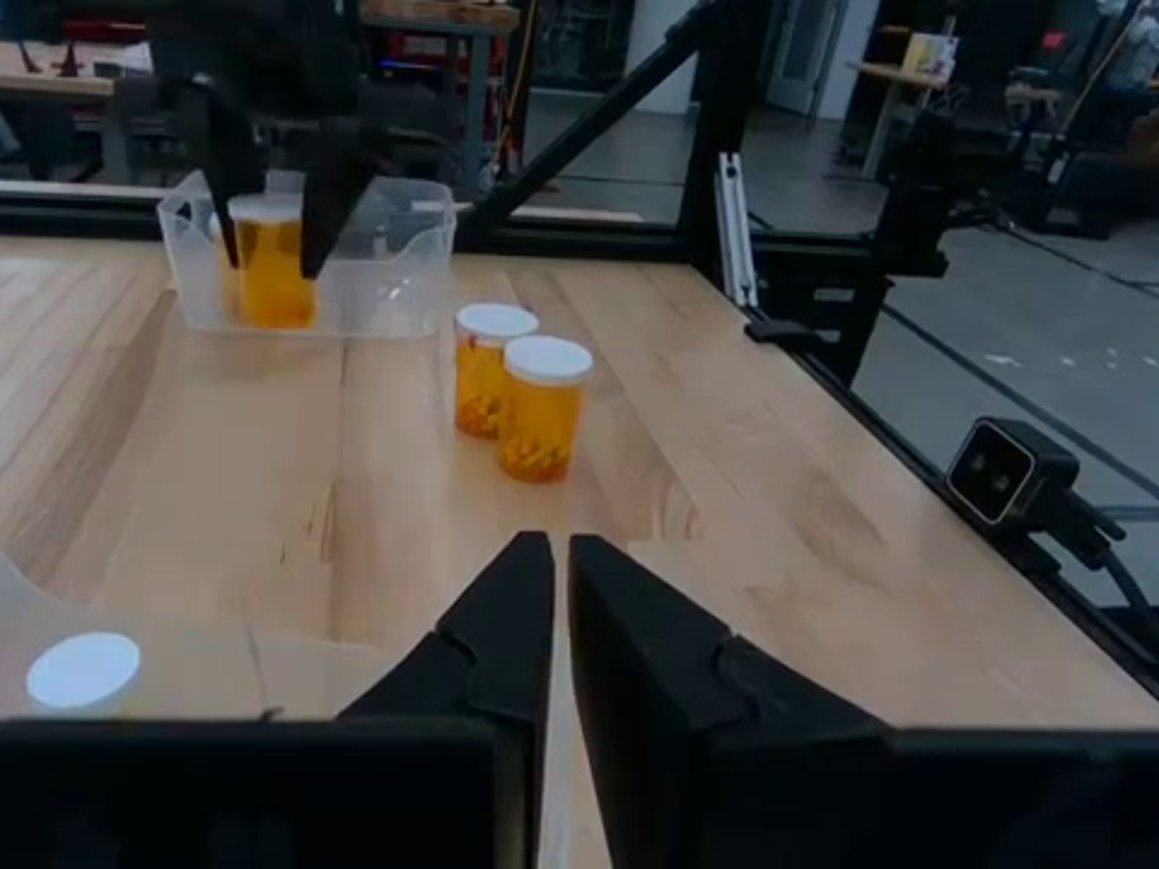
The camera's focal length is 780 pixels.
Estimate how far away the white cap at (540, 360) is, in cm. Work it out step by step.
Real size ≈ 4.5 cm
Edge pixels: (505, 360), (592, 360)
Apparent size = 592 − 505 = 87 px
Distance = focal length × real size ÷ apparent size = 780 × 4.5 ÷ 87 = 40.3 cm
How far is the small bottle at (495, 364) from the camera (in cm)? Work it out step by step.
Real size ≈ 7.5 cm
Edge pixels: (494, 435), (497, 305)
Apparent size = √((497 − 494)² + (435 − 305)²) = 130 px
Distance = focal length × real size ÷ apparent size = 780 × 7.5 ÷ 130 = 45.0 cm
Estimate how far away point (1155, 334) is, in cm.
289.1
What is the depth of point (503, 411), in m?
0.415
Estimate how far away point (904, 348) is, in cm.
250.8
